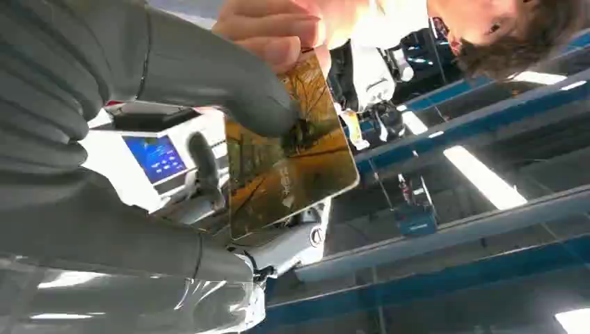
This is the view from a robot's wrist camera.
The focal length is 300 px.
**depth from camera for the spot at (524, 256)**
The camera sees the spot at (524, 256) at a depth of 2130mm.

